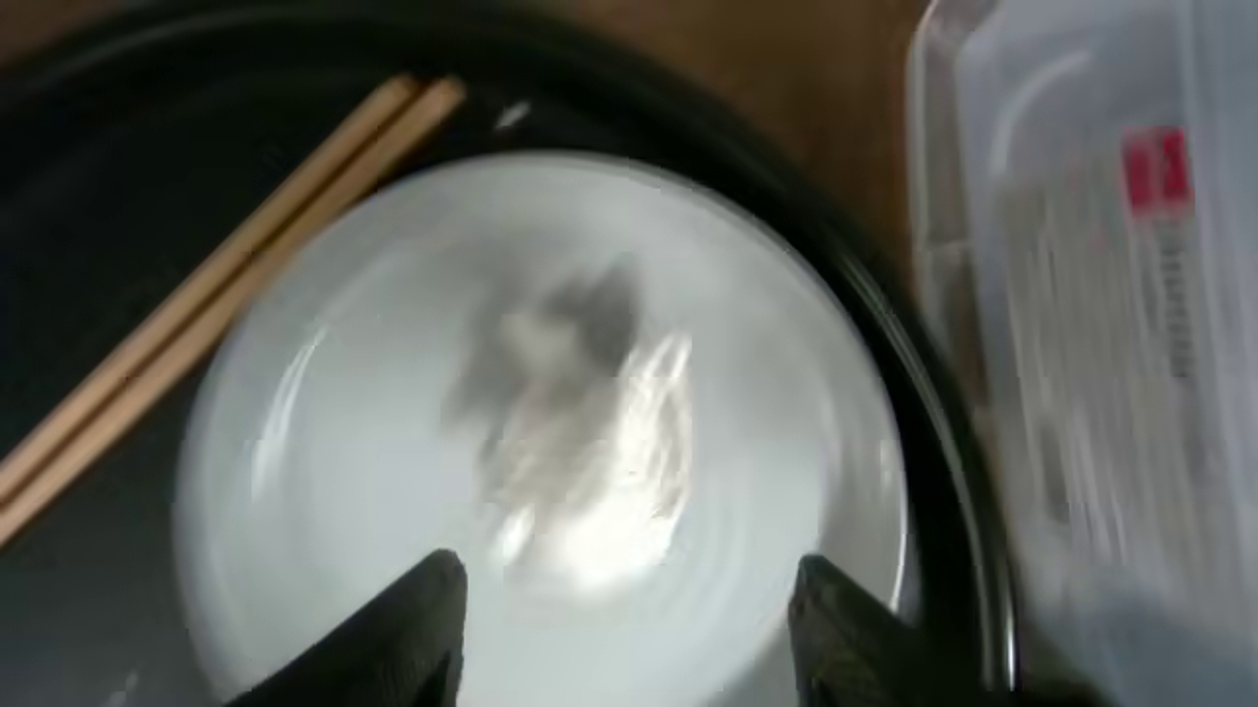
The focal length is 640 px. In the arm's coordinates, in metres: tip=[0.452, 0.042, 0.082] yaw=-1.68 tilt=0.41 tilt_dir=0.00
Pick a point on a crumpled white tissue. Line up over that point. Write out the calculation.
Crumpled white tissue: pixel (590, 425)
Spot straight below the gripper: (638, 471)
Error right in the picture ≈ -0.013 m
Error up in the picture ≈ 0.013 m
Picture right, in the arm's axes = (cos(yaw), sin(yaw)) = (cos(-1.68), sin(-1.68)) = (-0.109, -0.994)
Picture up, in the arm's axes = (-sin(yaw), cos(yaw)) = (0.994, -0.109)
Move = error right × picture right + error up × picture up = -0.013 × (-0.109, -0.994) + 0.013 × (0.994, -0.109) = (0.014, 0.012) m
Target = tip + move = (0.452, 0.042) + (0.014, 0.012) = (0.466, 0.054) m
Distance to move = √(0.014² + 0.012²) = 0.018 m
Already lined up (within 0.02 m)? 0.018 < 0.02, so yes
